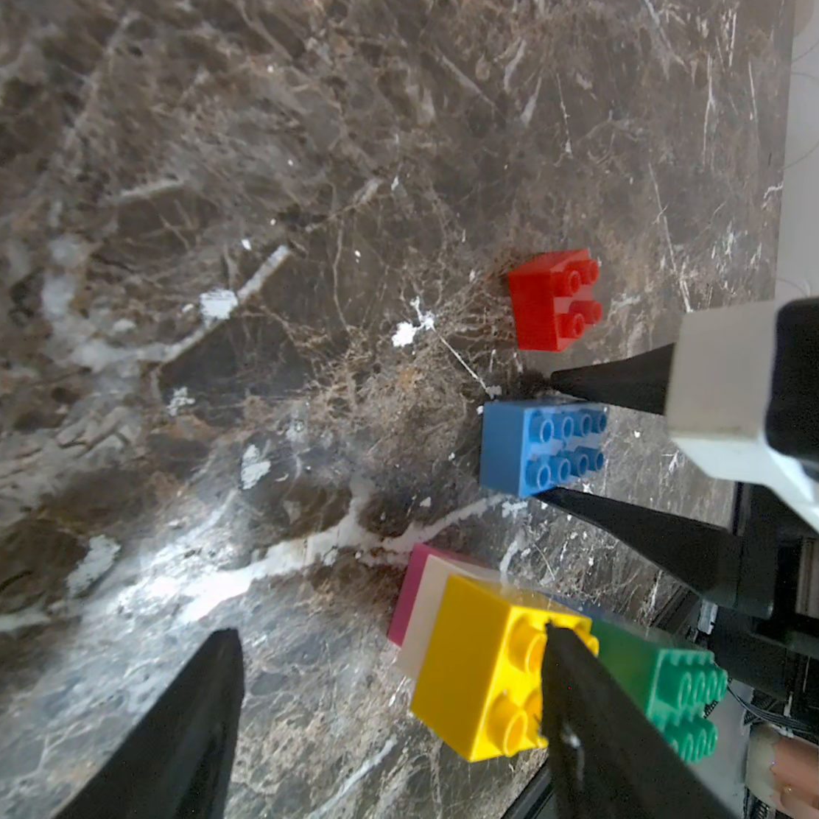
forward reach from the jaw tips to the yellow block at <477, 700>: 0.2in.
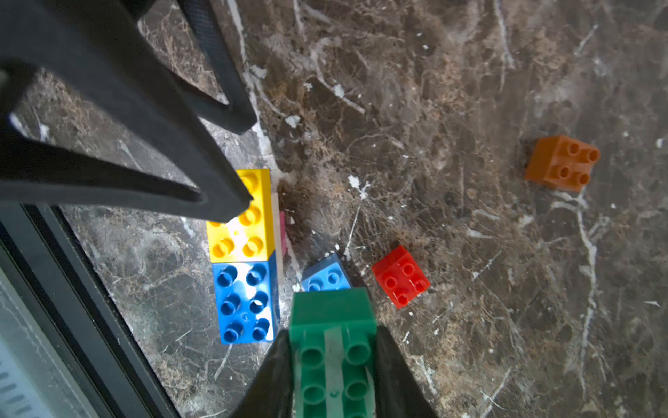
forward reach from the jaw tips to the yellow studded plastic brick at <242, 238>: 1.8in.
